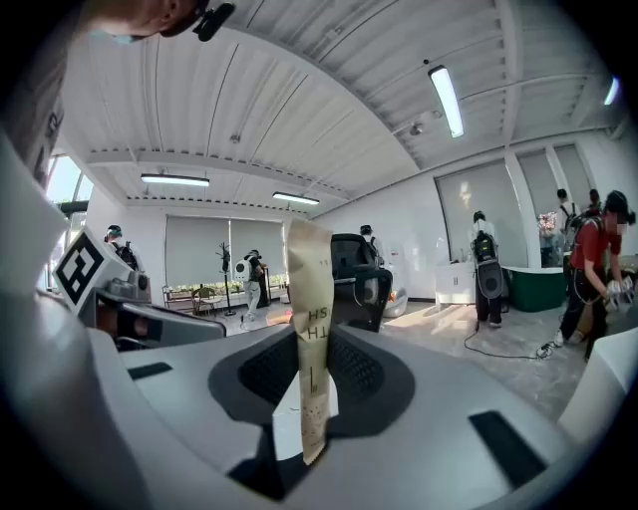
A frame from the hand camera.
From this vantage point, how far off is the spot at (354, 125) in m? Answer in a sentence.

That's 1.69 m.

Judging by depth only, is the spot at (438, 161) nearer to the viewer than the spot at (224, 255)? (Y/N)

Y

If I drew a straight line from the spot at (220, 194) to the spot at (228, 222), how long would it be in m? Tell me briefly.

~0.87 m

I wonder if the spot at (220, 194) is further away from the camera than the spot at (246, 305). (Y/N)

N

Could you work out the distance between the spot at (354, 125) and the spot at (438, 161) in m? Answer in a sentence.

I get 1.94 m.

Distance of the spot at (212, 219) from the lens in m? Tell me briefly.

Somewhere near 3.57 m.

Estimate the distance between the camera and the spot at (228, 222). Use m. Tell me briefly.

Approximately 3.82 m.

